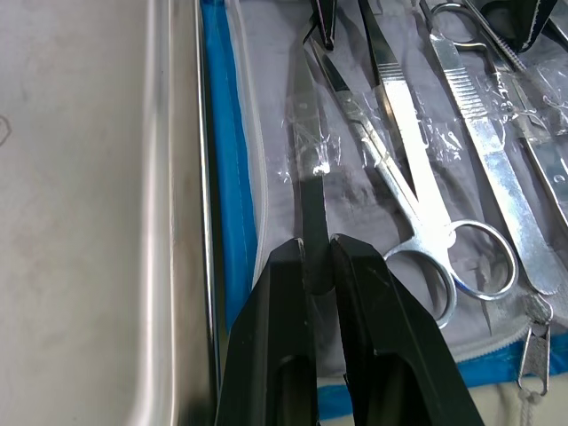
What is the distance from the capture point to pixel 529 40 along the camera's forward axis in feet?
0.461

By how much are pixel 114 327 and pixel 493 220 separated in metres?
0.128

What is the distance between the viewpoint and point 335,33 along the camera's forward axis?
14.3 cm

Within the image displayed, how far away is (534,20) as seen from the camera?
0.133 m

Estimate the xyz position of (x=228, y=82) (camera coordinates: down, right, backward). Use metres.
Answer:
(-0.050, -0.021, -0.133)

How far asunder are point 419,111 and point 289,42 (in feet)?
0.194

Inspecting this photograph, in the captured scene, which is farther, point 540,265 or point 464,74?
point 464,74

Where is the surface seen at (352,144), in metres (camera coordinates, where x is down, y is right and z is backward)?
(-0.024, 0.024, -0.120)

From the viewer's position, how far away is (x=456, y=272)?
106mm

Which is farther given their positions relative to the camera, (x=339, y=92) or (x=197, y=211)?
(x=339, y=92)

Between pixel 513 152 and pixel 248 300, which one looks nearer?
pixel 248 300

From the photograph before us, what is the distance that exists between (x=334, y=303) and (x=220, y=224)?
42 millimetres

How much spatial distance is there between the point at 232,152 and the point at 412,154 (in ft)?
0.203

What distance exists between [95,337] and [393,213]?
104mm

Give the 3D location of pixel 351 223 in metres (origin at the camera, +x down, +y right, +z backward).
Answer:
(0.003, 0.021, -0.112)

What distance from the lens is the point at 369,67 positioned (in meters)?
0.138

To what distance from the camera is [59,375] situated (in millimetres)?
108

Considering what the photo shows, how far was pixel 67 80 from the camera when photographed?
150mm

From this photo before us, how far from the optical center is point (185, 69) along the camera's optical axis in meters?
0.116

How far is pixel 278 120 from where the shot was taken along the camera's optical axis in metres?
0.129

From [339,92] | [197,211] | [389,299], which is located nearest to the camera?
[389,299]

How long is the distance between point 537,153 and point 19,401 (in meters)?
0.187

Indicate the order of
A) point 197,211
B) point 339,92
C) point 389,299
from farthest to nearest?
point 339,92
point 197,211
point 389,299
